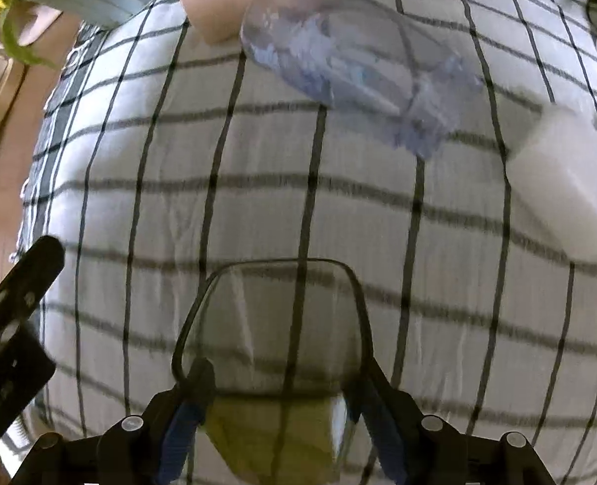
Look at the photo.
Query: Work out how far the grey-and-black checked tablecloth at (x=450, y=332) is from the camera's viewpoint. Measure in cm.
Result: 14.7 cm
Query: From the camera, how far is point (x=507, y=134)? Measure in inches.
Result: 6.0 in
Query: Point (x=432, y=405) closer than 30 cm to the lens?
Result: yes
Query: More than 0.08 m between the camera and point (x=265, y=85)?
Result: yes
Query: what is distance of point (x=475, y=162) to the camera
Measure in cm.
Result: 15.5 cm
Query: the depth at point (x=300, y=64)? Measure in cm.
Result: 13.0 cm
